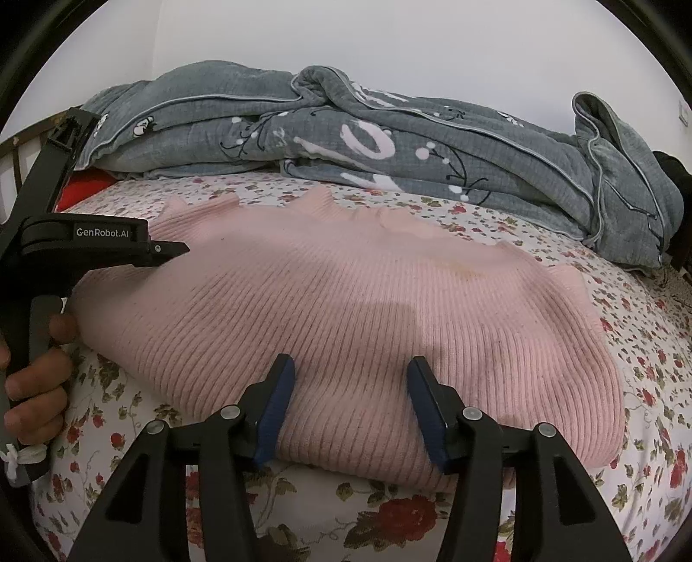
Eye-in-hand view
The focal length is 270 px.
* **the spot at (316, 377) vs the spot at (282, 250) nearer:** the spot at (316, 377)
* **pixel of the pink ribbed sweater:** (346, 294)
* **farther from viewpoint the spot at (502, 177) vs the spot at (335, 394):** the spot at (502, 177)
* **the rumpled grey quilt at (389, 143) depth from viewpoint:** 384 mm
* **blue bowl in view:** no
